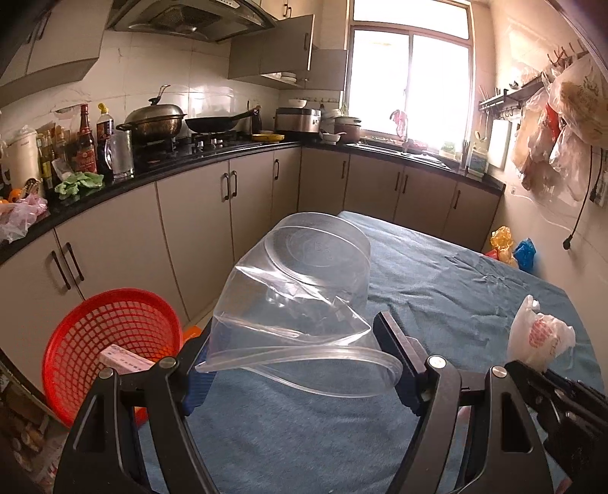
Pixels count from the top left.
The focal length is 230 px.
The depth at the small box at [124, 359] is 225 millimeters.
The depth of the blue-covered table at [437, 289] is 318 millimeters.
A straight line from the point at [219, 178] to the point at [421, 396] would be 1040 millimeters long.
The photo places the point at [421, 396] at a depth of 61 millimeters.
